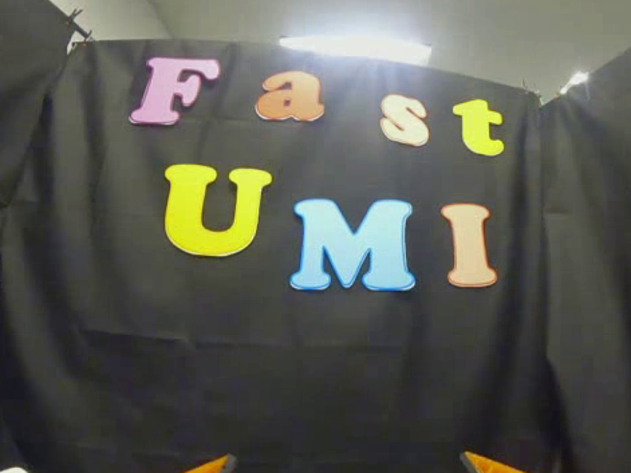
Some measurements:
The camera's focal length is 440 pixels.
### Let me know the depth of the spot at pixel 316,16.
279.1 centimetres

